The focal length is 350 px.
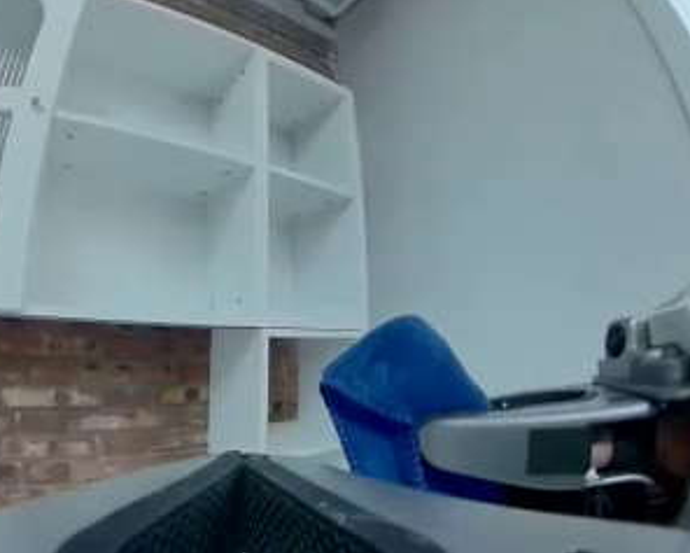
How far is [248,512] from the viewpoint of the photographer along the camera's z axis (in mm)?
91

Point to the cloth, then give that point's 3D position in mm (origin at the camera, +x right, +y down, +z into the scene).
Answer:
(397, 383), at (27, 51, 172)

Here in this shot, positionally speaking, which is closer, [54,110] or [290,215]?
[54,110]

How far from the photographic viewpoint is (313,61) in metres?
1.328

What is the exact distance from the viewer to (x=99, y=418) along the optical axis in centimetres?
61.0

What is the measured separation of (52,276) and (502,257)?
3.529ft

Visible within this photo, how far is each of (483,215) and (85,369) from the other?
1.090 m

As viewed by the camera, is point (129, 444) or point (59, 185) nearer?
point (59, 185)

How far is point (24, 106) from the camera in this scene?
1.106 ft

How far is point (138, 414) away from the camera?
67.9cm

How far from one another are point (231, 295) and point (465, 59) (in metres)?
1.034

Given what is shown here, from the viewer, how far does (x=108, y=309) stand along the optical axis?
418 mm

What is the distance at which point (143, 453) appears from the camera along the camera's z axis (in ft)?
2.204

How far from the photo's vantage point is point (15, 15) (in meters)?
0.325

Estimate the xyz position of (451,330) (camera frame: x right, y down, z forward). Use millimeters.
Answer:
(306, 150, 1034)

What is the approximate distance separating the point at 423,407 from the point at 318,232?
30.78 inches

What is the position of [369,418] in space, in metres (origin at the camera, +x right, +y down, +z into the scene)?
(0.014, 0.067, 0.165)

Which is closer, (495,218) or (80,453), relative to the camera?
(80,453)
